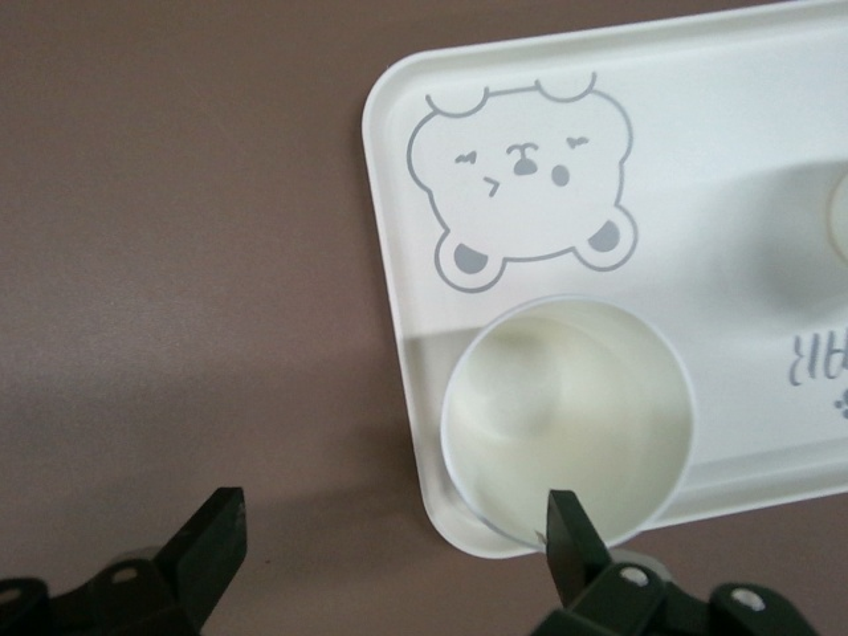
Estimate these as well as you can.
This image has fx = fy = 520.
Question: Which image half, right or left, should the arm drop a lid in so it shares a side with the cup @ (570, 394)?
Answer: right

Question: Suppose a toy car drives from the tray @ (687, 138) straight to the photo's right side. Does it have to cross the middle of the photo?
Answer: no

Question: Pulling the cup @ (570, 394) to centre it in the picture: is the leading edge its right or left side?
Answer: left

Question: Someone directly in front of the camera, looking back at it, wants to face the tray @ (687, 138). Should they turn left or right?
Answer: left

